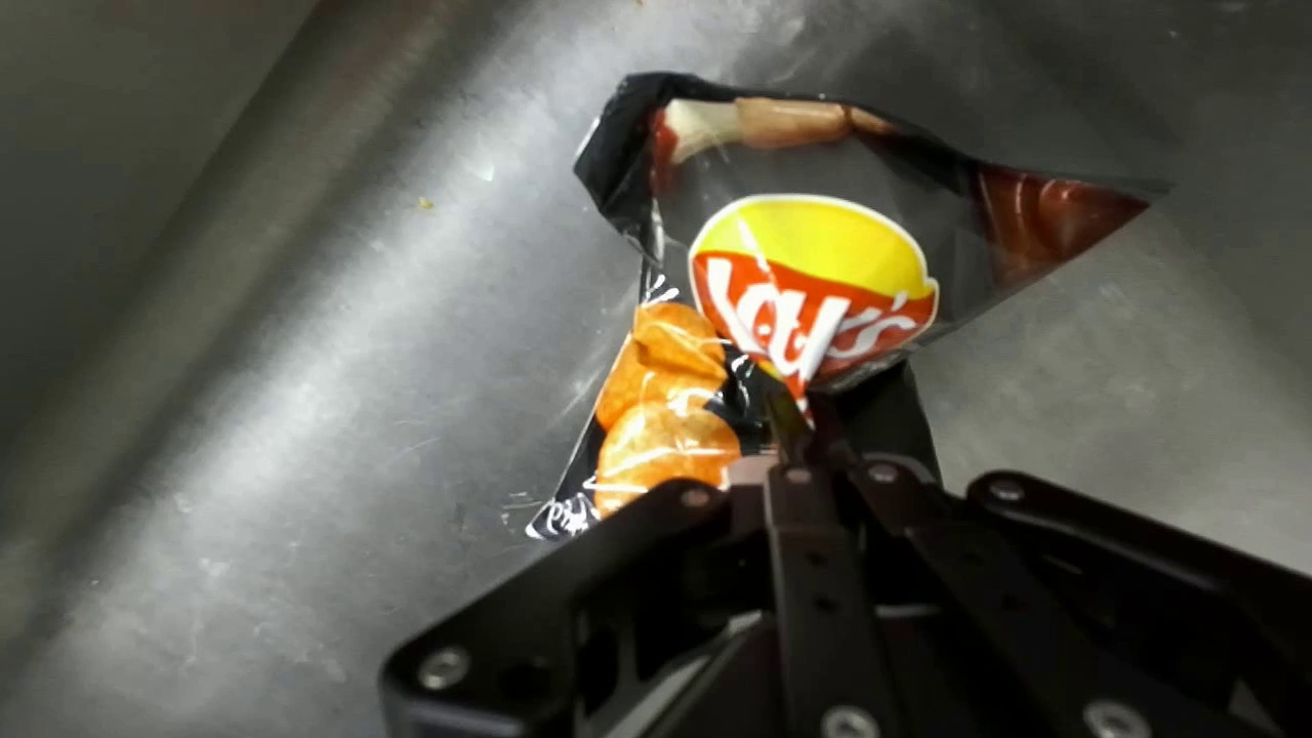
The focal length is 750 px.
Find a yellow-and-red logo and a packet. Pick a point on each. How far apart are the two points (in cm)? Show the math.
Yellow-and-red logo: at (813, 283), depth ≈ 14.6 cm
Packet: at (831, 237), depth ≈ 14.5 cm
Difference in the image plane ≈ 1.0 cm
Depth difference = 14.6 - 14.5 = 0.1 cm
Distance = √(difference in the image plane² + depth difference²) = √(1.0² + 0.1²) = 1.0 cm
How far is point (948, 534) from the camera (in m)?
0.098
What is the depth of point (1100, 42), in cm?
19.9
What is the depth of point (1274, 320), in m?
0.223
